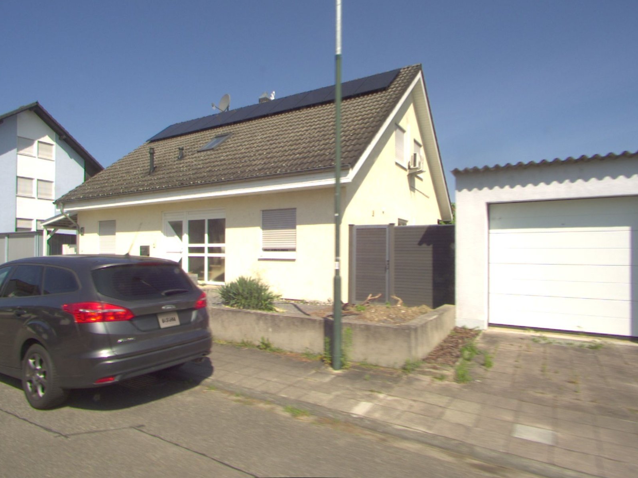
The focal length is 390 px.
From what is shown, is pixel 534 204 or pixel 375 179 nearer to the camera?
pixel 534 204

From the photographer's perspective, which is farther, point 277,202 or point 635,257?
point 277,202

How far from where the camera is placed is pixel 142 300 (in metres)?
3.84

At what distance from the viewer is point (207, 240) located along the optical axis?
11.6 m

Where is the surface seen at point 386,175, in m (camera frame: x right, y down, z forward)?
(1.95, -1.78, 11.66)

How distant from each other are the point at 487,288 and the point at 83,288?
6.51 meters

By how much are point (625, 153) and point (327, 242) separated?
5.67 metres

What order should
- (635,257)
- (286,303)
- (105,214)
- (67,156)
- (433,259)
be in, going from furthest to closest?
(67,156), (105,214), (286,303), (433,259), (635,257)

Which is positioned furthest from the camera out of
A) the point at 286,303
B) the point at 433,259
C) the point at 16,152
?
the point at 16,152

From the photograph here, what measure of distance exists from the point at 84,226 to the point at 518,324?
1483 centimetres

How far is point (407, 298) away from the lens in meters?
8.67

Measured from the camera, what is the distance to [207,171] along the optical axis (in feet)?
37.6

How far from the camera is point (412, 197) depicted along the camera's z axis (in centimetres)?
1407

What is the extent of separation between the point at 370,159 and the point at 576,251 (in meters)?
5.27

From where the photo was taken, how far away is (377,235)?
9098 millimetres

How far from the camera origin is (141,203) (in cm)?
1255

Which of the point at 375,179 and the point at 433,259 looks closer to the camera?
the point at 433,259

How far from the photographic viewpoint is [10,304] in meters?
3.98

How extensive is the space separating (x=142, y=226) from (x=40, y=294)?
31.9ft

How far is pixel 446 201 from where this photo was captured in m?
17.5

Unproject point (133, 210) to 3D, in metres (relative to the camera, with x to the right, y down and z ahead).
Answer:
(-6.43, -0.95, 13.28)

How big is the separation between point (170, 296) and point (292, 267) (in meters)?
5.97

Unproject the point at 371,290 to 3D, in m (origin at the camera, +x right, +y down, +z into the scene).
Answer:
(1.21, 1.14, 9.09)
